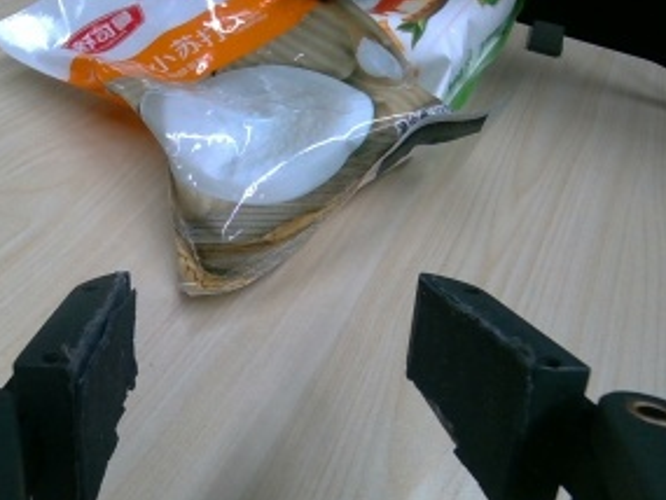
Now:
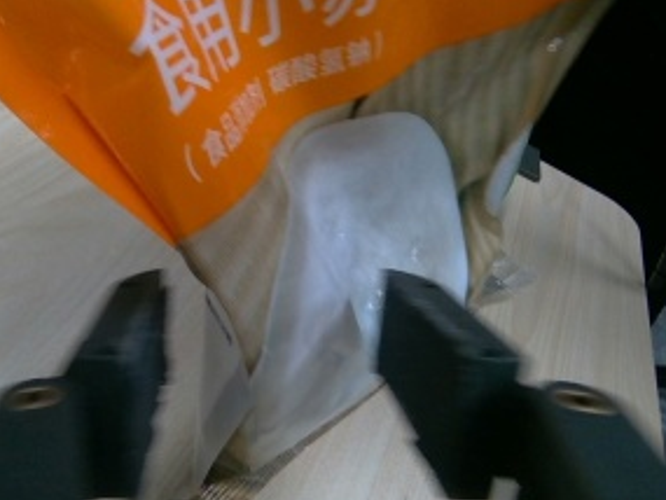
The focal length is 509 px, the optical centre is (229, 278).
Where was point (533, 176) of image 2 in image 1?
[554, 51]
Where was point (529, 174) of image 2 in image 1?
[548, 50]
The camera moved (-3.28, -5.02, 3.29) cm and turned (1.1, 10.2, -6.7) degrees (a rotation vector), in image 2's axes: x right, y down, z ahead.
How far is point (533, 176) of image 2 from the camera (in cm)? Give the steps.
In image 1: (554, 51)
Lens distortion: small
With the camera's turn undone = (554, 51) rotated by (-1.1, -10.2, 6.7) degrees = (457, 113)
Disparity in x = 457 - 533 = -76 px
Pixels from centre = 457 - 229 = 228 px
Depth = (focal length · move right - pixels from centre · move ahead) / disparity = (509 · (-3.28) - 228 · 3.29) / (-76) = (-1669.52 - 750.12) / (-76) = -2419.64 / (-76) = 31.8 cm
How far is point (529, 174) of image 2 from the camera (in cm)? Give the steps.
In image 1: (548, 50)
Lens distortion: small
With the camera's turn undone = (548, 50) rotated by (-1.1, -10.2, 6.7) degrees = (452, 111)
Disparity in x = 452 - 529 = -77 px
Pixels from centre = 452 - 229 = 223 px
Depth = (focal length · move right - pixels from centre · move ahead) / disparity = (509 · (-3.28) - 223 · 3.29) / (-77) = (-1669.52 - 733.67) / (-77) = -2403.19 / (-77) = 31.2 cm
